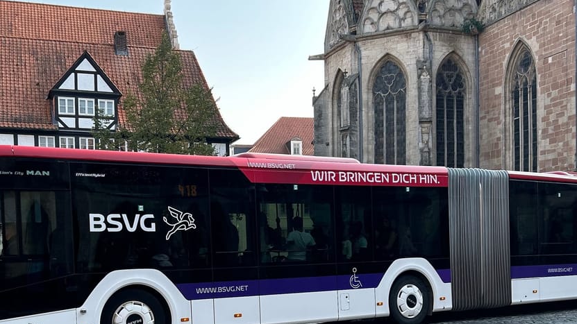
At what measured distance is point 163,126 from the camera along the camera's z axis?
2078cm

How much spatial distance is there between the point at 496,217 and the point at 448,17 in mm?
17111

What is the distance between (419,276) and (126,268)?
5.19 meters

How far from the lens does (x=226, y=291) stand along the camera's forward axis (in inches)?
395

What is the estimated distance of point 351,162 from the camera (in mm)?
11832

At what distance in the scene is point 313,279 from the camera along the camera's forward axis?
428 inches

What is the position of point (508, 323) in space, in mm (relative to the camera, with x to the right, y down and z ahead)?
(3616, 2661, 11799)

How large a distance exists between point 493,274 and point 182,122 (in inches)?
446

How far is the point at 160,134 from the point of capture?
2076cm

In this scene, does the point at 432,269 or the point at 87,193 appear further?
the point at 432,269

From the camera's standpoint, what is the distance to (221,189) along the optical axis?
1027 centimetres

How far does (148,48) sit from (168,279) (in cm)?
2851

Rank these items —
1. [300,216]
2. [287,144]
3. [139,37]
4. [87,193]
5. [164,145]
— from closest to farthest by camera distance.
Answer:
[87,193] < [300,216] < [164,145] < [139,37] < [287,144]

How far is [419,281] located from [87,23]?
32.1 m

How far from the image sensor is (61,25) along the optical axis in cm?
3907

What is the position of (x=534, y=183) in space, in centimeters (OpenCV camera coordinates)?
(458, 40, 1344)

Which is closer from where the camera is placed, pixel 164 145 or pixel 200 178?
pixel 200 178

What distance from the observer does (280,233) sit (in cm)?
1066

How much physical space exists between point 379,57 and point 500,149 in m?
5.97

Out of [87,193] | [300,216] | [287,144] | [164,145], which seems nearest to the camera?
[87,193]

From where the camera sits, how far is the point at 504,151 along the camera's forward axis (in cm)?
2729

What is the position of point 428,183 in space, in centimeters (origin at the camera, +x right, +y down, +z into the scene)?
(239, 37, 1226)
